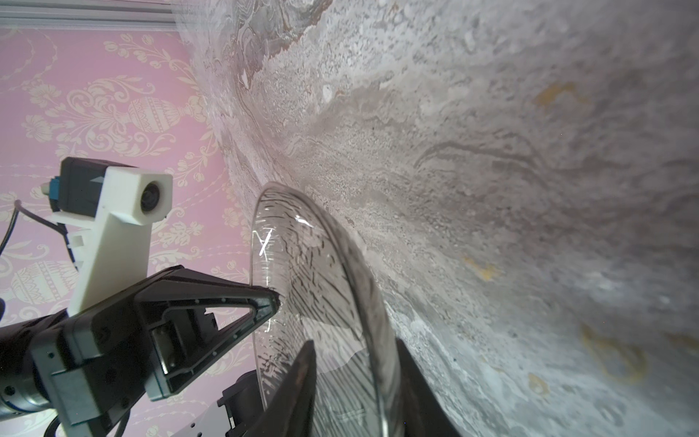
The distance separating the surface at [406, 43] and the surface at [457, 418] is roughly 192 millimetres.
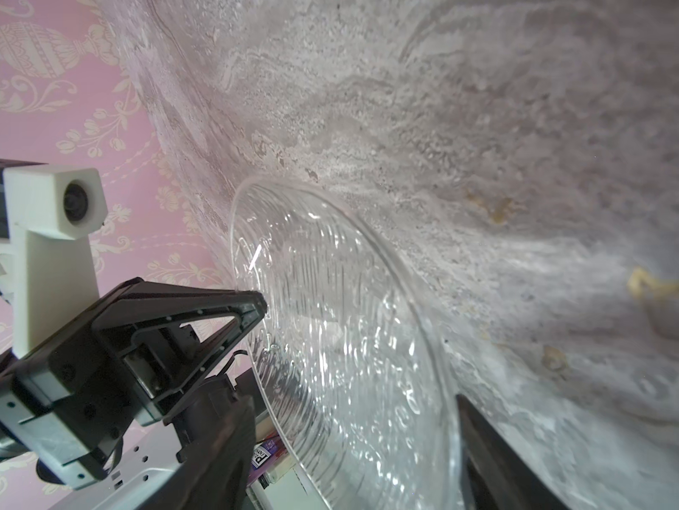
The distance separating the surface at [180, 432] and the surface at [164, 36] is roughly 409 millimetres.
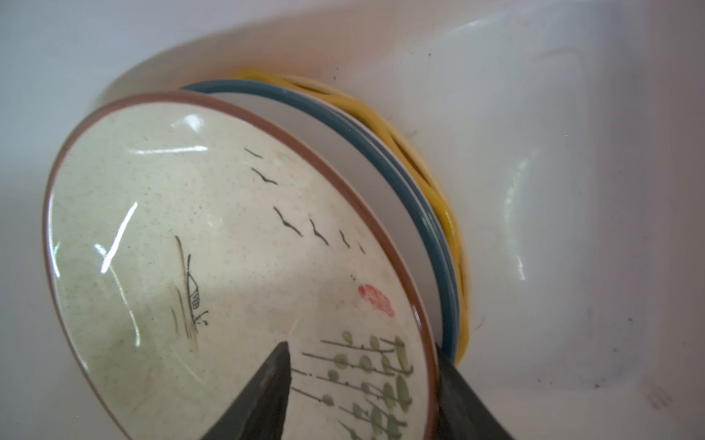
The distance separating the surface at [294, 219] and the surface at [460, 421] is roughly 70 millimetres.
